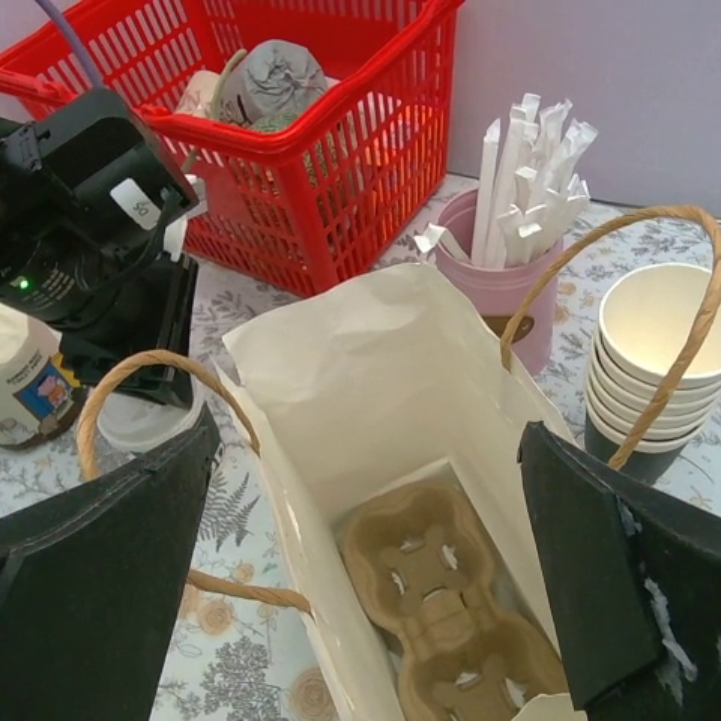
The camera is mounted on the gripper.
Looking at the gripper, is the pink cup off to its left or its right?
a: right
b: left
a
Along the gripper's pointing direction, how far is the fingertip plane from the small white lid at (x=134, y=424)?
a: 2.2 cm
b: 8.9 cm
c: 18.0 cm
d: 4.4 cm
c
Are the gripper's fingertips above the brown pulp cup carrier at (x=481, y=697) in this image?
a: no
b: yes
b
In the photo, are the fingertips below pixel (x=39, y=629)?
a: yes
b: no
b
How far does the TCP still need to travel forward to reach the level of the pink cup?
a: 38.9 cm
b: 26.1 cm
b
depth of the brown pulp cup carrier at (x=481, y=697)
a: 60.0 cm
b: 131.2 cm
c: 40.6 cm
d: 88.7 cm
c
